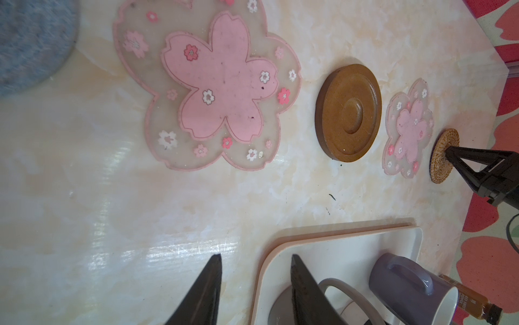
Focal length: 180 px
If I poke the left side of the blue-grey woven round, as seen in the image, does it move closer to the flat-lying brown disc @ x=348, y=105? -> yes
If the flat-lying brown disc is to end up where the blue-grey woven round is now, must it go left or right in the camera view? -> left
With only the camera's flash lighting them and equally reflective surfaces, which should I tell someone will look dimmer, the flat-lying brown disc or the blue-grey woven round? -> the flat-lying brown disc
If a lamp at the camera lit two equally pale objects, which would get more light, the flat-lying brown disc or the blue-grey woven round? -> the blue-grey woven round
